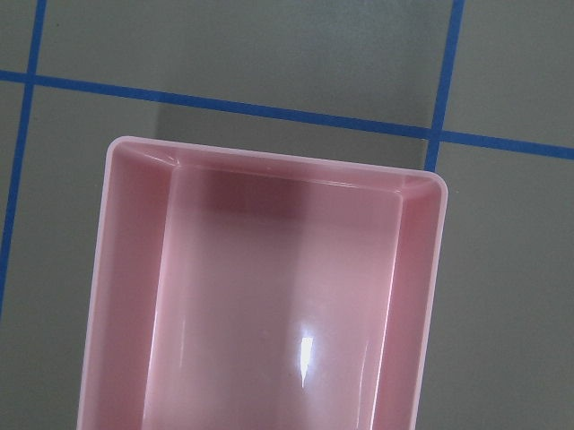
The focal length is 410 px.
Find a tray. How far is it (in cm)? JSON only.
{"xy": [264, 284], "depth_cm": 40.0}
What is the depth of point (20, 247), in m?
0.43
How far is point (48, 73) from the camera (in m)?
0.42
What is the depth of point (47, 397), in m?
0.43
